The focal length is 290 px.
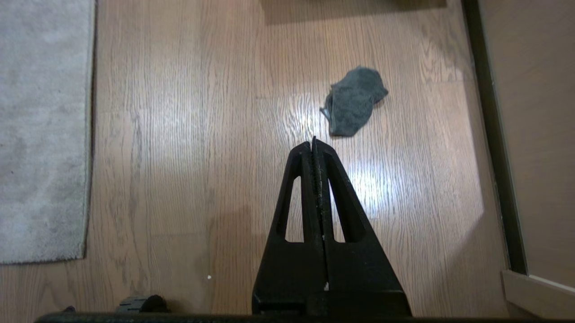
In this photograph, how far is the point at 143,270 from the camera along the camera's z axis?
0.619 metres

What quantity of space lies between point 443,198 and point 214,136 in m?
0.519

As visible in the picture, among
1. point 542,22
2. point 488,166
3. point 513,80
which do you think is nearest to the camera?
point 542,22

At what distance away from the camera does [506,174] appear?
0.577m

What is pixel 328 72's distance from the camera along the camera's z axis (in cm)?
66.8

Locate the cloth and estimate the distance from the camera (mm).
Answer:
(352, 107), 608 mm

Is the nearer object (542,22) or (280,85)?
(542,22)

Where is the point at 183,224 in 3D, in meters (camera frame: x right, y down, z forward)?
(-0.226, 0.143, 0.630)

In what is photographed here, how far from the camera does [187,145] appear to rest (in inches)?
25.85

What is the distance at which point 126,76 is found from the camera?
69.2 cm

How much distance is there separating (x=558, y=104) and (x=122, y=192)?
2.743ft

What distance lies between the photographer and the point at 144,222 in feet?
2.083

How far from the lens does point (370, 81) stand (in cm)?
61.7

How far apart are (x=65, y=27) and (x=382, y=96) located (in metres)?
0.781

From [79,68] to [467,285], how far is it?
39.18 inches

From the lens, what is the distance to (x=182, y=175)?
64.7cm

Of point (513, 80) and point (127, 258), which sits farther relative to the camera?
point (127, 258)

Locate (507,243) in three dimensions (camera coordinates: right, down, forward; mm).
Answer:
(452, 176, 587)
